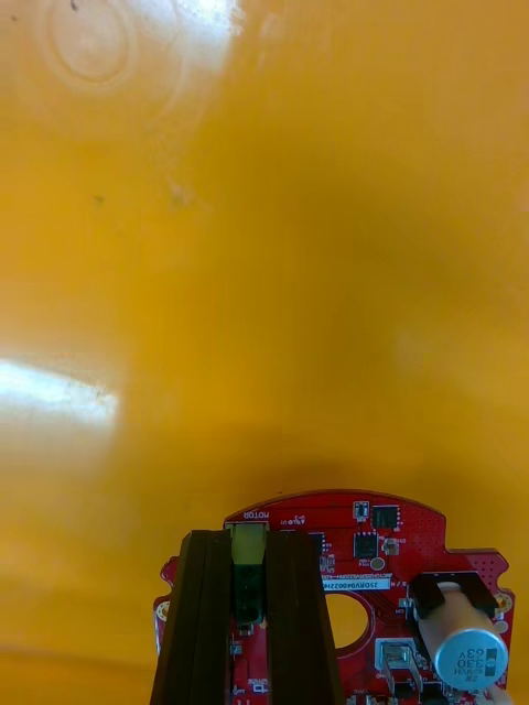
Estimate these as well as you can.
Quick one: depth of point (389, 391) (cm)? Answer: 12.1
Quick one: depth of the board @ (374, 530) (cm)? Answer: 11.4
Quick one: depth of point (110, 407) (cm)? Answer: 12.1
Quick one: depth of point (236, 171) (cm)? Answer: 9.5
